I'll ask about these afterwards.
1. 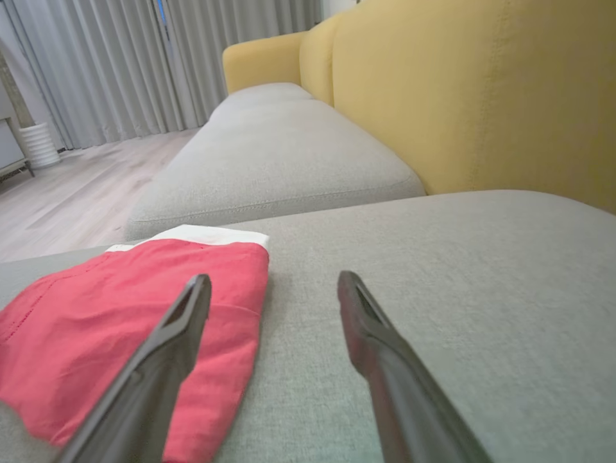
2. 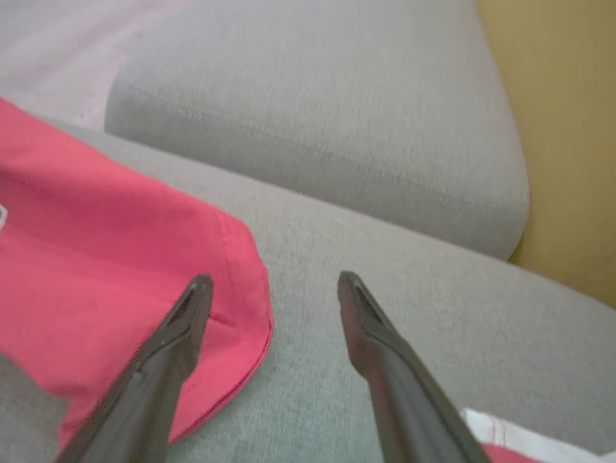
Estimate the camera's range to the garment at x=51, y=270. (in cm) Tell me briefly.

Looks like 13.5cm.

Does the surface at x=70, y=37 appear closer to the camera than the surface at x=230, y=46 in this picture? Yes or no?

No

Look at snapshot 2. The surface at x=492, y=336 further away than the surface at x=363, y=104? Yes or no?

No

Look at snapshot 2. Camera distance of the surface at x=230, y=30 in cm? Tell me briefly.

The camera is 45.9cm from the surface at x=230, y=30.

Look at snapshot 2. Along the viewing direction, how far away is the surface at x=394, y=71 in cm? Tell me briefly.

Estimated at 48.0cm.

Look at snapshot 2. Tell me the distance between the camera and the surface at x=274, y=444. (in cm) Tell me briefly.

Around 14.7cm.

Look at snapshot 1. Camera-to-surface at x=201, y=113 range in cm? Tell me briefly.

I'd say 329.6cm.

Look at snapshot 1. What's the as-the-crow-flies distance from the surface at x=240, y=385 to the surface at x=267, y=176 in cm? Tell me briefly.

My estimate is 45.1cm.

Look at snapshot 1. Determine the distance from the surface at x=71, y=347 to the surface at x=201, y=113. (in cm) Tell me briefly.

Just about 353.1cm.

